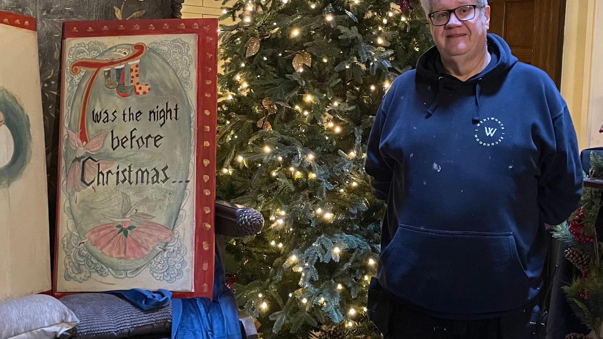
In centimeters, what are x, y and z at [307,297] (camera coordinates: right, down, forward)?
(2, 45, 214)

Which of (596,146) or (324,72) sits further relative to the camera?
(596,146)

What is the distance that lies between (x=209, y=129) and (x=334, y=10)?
2.52 feet

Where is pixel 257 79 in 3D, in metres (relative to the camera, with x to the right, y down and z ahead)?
(-0.17, -0.35, 2.35)

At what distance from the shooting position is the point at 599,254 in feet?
7.02

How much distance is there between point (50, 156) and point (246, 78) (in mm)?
816

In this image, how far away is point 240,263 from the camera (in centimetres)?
266

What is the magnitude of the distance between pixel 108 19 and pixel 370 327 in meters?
1.47

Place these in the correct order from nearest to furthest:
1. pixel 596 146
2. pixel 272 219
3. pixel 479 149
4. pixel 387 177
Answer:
pixel 479 149 → pixel 387 177 → pixel 272 219 → pixel 596 146

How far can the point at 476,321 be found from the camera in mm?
1479

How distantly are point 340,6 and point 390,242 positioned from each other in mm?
1091

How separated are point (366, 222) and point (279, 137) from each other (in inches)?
20.6

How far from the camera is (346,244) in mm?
2204

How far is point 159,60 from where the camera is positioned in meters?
1.82

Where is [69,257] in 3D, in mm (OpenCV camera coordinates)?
(-686, 259, 1768)

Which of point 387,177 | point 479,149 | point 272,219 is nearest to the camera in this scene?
point 479,149

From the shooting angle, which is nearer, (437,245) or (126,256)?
(437,245)

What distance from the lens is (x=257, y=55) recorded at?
2393mm

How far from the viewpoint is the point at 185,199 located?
1800 mm

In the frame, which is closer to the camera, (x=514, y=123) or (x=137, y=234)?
(x=514, y=123)

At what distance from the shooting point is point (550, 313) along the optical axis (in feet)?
7.53

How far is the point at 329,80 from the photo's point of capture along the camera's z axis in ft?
7.35

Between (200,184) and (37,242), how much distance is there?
19.5 inches
